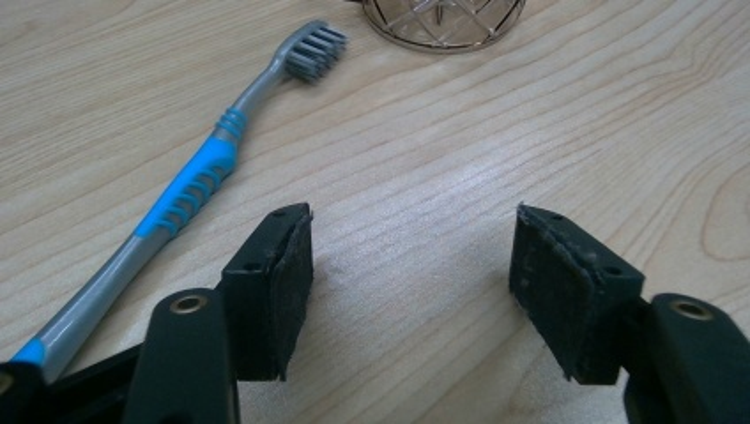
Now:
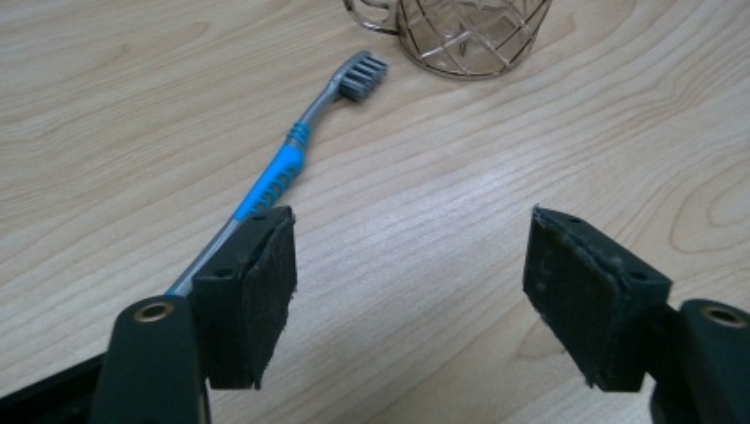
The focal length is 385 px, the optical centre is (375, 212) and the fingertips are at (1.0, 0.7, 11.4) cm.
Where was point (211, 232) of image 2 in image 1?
[109, 252]
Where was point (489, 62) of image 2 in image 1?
[470, 31]
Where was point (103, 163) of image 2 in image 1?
out of view
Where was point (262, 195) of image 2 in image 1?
[175, 202]
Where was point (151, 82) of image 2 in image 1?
[58, 65]
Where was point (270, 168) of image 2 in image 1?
[187, 168]
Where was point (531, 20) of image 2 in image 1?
out of view
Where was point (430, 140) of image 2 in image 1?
[398, 126]
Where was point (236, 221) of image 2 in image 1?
[138, 238]
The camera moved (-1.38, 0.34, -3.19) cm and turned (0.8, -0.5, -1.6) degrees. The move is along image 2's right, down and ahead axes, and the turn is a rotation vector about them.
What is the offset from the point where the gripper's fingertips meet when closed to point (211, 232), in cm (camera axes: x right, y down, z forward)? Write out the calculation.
Match in image 1: (109, 252)
Lens distortion: small
Corrected for the turn = (109, 252) rotated by (-0.8, 0.5, 1.6) degrees = (112, 250)
Disparity in x = 112 - 211 = -99 px
Pixels from centre = 112 - 375 = -263 px
Depth = (focal length × move right - pixels from centre × move ahead) / disparity = (385 × (-1.38) - (-263) × (-3.19)) / (-99) = (-531.3 - 838.97) / (-99) = -1370.27 / (-99) = 13.8 cm
Right of the camera = (x - centre x) × depth / focal length = (211 - 375) × 13.8 / 385 = -5.9 cm
Down from the camera = (y - centre y) × depth / focal length = (232 - 212) × 13.8 / 385 = 0.7 cm
From the fingertips = (right, down, depth) - fingertips = (-5.9, 0.7, 13.8) - (1.0, 0.7, 11.4) = (-6.9, 0.0, 2.4) cm
If I closed now, would that point be between the fingertips? no
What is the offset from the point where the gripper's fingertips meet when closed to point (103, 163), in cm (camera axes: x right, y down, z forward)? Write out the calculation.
Match in image 1: out of view, so can't triangulate
Depth by eye ≈ 16.0 cm
Right of the camera = (x - centre x) × depth / focal length = (103 - 375) × 16.0 / 385 = -11.3 cm
Down from the camera = (y - centre y) × depth / focal length = (163 - 212) × 16.0 / 385 = -2.0 cm
From the fingertips = (right, down, depth) - fingertips = (-11.3, -2.0, 16.0) - (1.0, 0.7, 11.4) = (-12.3, -2.7, 4.6) cm
If I closed now, would that point be between the fingertips? no
